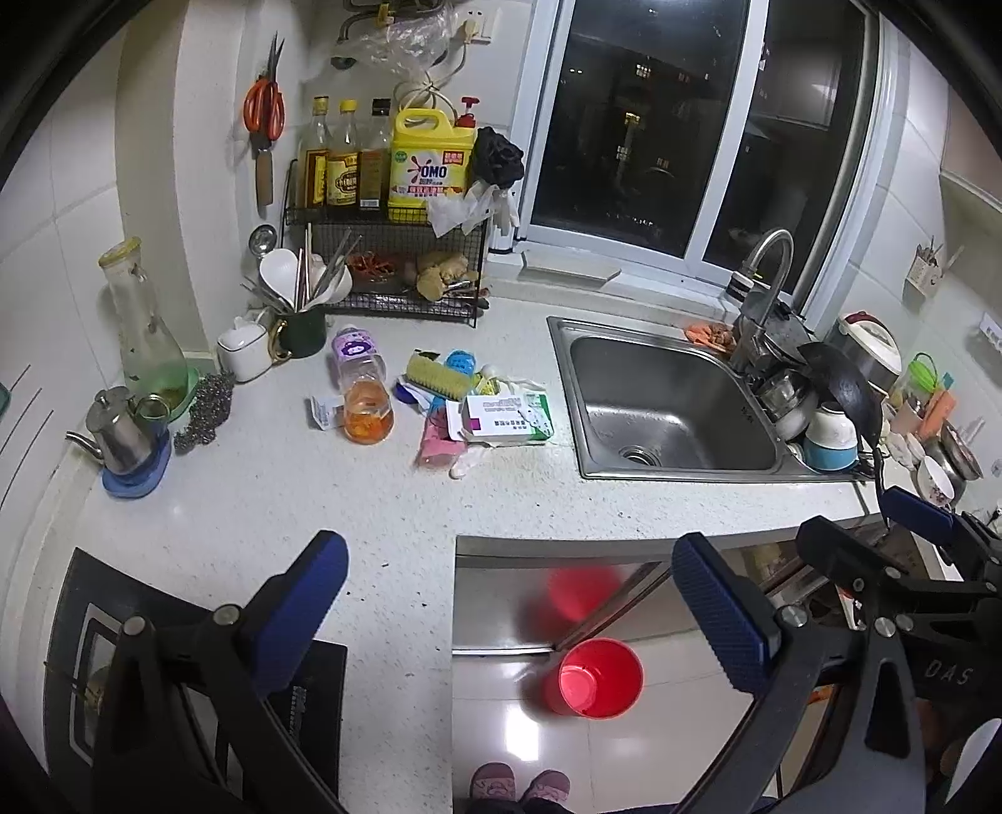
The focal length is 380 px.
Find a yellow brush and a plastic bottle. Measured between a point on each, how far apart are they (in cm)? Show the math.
Yellow brush: pixel (429, 374), depth ≈ 49.9 cm
Plastic bottle: pixel (356, 357), depth ≈ 49.6 cm
Gap across the image ≈ 10.9 cm
Depth gap = 49.9 - 49.6 = 0.3 cm
Straight-line distance = sqrt(gap across the image^2 + depth gap^2) = sqrt(10.9^2 + 0.3^2) = 10.9 cm
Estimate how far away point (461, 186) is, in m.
0.568
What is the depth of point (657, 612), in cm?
76.5
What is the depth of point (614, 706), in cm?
72.4
